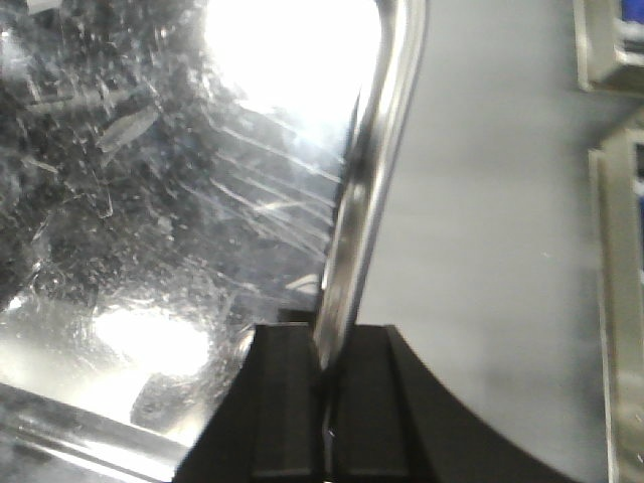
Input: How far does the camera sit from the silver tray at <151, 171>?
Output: 17 centimetres
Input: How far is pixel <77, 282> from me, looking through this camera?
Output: 17 centimetres
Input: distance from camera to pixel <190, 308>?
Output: 17 centimetres
